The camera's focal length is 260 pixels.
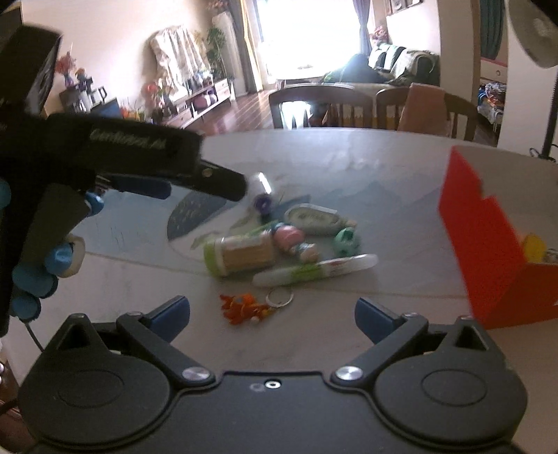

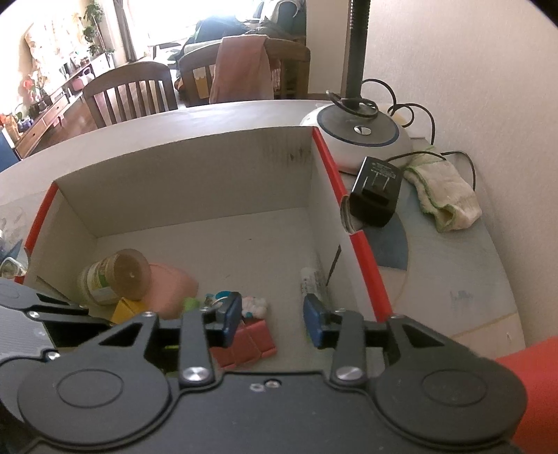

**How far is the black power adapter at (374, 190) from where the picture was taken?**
24.3 cm

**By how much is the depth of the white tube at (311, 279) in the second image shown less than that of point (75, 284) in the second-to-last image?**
10.6 cm

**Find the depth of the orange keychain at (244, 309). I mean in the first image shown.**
26.3 cm

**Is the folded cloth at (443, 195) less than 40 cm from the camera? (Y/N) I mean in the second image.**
Y

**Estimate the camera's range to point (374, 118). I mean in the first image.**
87.0 cm

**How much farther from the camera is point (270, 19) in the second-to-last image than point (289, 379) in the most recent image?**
284.8 cm

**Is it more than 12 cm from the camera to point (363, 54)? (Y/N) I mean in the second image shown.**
Y

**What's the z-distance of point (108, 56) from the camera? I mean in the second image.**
243.3 cm

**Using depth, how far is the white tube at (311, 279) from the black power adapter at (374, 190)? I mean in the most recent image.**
10.8 cm

